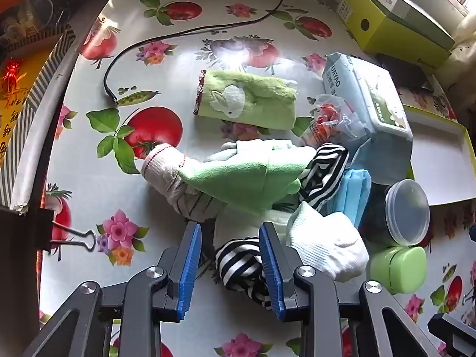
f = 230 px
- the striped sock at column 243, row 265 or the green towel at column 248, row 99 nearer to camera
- Closer: the striped sock
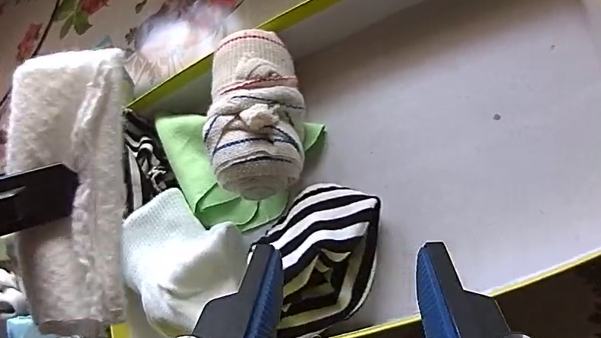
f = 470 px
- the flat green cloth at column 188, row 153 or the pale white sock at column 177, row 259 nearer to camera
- Closer: the pale white sock
